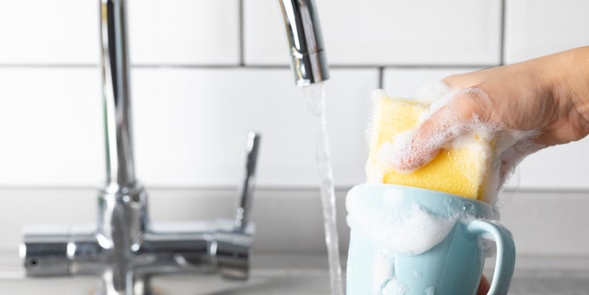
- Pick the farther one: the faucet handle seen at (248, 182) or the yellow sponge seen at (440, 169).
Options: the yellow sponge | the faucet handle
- the faucet handle
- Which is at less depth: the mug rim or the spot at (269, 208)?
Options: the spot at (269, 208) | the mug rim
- the mug rim
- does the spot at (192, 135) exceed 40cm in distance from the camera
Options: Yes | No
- Yes
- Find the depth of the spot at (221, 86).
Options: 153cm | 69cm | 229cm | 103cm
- 103cm
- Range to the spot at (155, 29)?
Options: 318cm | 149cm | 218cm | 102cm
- 102cm
